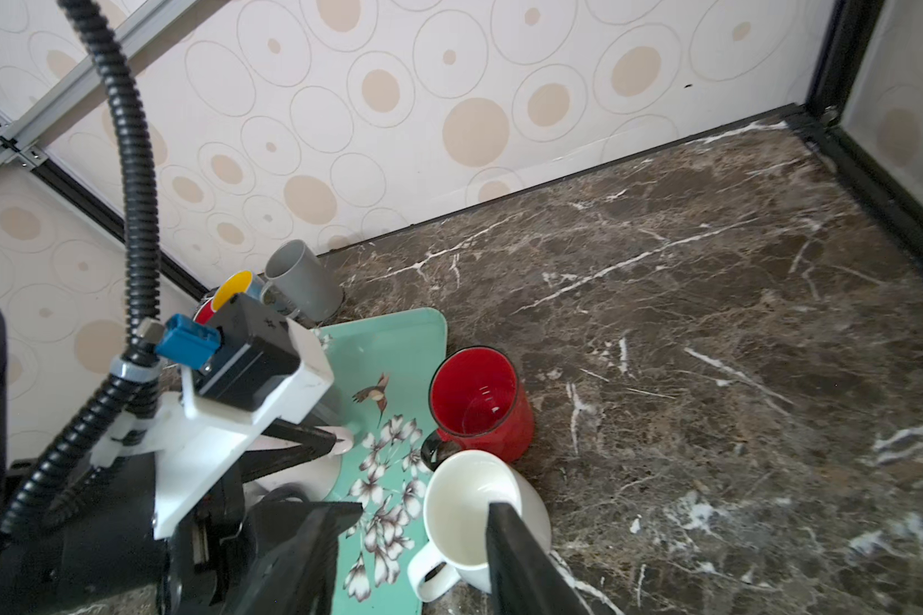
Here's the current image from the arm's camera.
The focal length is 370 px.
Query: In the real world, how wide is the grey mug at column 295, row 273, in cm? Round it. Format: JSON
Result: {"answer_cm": 8}
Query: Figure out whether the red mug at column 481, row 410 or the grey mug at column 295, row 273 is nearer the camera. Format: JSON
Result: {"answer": "red mug"}
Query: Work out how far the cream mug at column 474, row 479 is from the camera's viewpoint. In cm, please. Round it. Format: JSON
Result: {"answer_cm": 31}
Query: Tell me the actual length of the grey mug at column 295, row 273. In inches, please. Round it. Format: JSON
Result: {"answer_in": 5}
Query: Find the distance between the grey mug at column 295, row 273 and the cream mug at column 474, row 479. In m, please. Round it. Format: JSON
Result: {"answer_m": 0.40}
